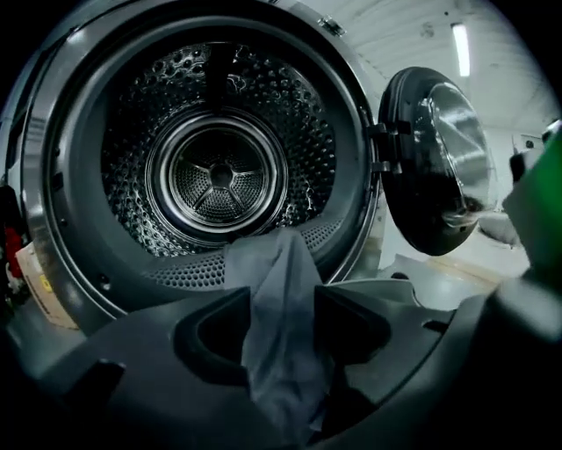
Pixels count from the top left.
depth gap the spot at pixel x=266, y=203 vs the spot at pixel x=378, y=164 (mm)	404
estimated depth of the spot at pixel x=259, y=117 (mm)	473
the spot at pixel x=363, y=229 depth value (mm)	219
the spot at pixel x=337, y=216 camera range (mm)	218
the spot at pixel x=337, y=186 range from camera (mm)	252
